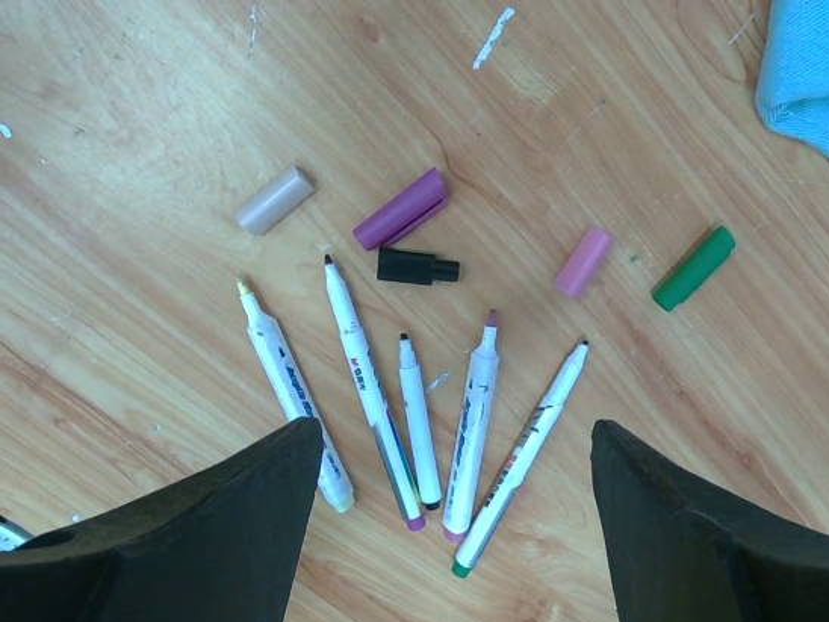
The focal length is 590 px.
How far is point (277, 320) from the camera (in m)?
0.250
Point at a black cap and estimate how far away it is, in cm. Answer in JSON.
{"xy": [398, 265], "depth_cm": 23.8}
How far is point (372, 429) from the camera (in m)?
0.261
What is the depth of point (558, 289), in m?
0.261
